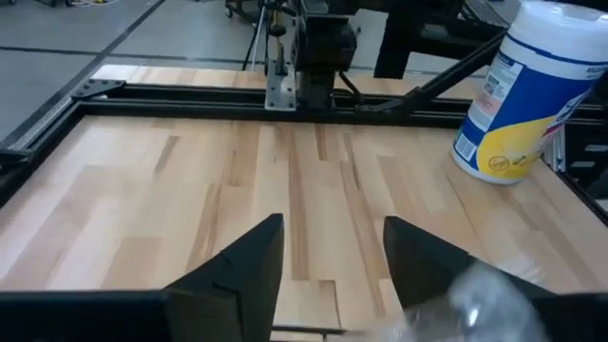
Question: Please determine whether pixel column 101, row 327 is closer to the camera than pixel column 500, row 149. (Y/N)
Answer: Y.

Question: Give me the depth of pixel column 66, row 288. No need to be exact. Reply in plain English.
Answer: The range from the camera to pixel column 66, row 288 is 25 cm.

Question: Which of pixel column 4, row 259 or pixel column 346, row 137 is the shorter distance from the camera? Reply in plain English.
Answer: Between pixel column 4, row 259 and pixel column 346, row 137, the lens is nearest to pixel column 4, row 259.

Question: Estimate how far from the lens pixel column 322, row 125 is. No need to be exact. Reply in plain English.
Answer: The range from the camera to pixel column 322, row 125 is 46 cm.

Question: How far is it from pixel column 66, row 288 over to pixel column 4, row 259? No need to be exact. Reply in plain English.
Answer: A straight line from pixel column 66, row 288 to pixel column 4, row 259 would be 7 cm long.

